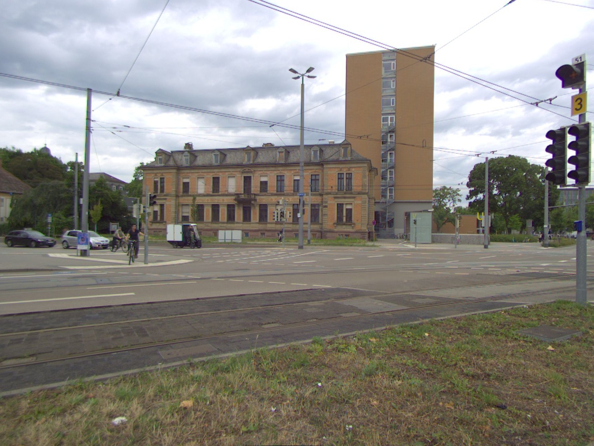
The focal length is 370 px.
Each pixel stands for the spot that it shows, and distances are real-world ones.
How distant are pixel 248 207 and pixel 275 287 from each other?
53.4 m

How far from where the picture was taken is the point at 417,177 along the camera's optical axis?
248 ft

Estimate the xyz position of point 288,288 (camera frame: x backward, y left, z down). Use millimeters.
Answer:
(-9017, 209, 1542)

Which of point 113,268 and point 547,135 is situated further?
point 113,268

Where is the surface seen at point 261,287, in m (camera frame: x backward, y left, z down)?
(-9.19, 0.90, 1.57)

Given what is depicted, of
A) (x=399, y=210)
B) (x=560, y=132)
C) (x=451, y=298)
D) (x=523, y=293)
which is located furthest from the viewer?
(x=399, y=210)

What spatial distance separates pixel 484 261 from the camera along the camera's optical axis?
60.5ft

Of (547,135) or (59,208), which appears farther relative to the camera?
(59,208)

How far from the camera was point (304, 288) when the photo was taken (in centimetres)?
906

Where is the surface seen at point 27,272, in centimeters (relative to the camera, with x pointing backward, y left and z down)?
(-1196, 899, 158)

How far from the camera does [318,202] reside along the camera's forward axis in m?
52.7

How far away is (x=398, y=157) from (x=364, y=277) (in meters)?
69.0

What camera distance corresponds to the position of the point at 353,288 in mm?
9348

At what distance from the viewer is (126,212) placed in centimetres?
6837

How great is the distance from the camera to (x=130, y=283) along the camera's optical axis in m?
9.71

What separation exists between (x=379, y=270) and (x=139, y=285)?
8290 mm

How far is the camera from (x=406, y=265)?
16158 mm

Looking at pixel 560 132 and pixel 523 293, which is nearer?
pixel 560 132

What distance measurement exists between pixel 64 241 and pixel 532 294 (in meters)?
32.4

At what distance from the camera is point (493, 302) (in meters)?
7.83

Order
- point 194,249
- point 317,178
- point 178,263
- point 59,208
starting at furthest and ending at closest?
point 59,208 → point 317,178 → point 194,249 → point 178,263

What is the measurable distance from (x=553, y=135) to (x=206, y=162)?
173ft

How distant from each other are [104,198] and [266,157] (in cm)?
2838
